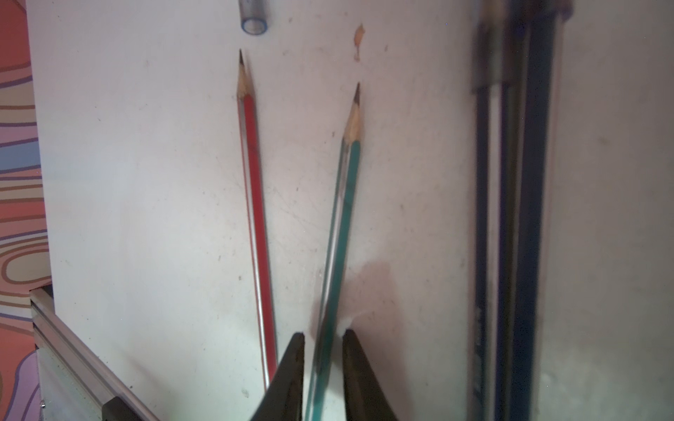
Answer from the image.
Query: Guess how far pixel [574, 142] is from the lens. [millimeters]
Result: About 61 mm
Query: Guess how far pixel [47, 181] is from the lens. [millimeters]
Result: About 235 mm
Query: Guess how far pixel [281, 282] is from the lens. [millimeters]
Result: About 111 mm
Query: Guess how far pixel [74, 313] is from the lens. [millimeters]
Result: About 239 mm
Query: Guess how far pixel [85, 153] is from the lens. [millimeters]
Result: About 190 mm
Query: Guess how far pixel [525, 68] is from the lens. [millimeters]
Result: About 62 mm
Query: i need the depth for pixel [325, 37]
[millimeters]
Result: About 88 mm
